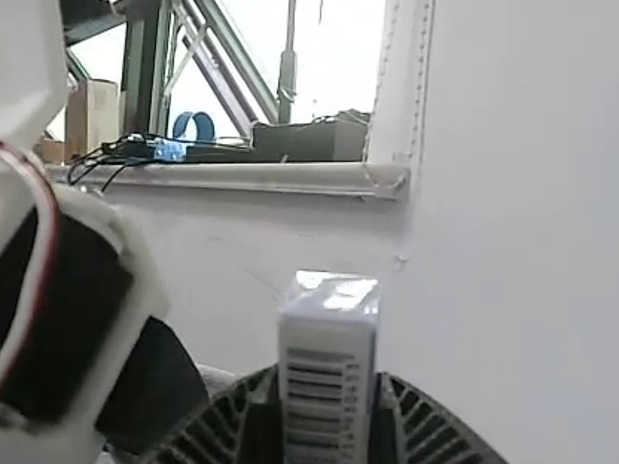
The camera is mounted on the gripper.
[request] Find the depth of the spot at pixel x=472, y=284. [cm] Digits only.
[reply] 54.0
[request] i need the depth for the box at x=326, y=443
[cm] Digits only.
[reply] 12.4
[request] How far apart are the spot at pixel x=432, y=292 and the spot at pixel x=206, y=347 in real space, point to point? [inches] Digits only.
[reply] 15.6
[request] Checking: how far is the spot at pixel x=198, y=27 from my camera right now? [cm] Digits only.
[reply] 127.3
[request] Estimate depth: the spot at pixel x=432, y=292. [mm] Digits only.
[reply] 575
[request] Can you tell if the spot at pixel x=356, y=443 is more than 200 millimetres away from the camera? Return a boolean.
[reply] False
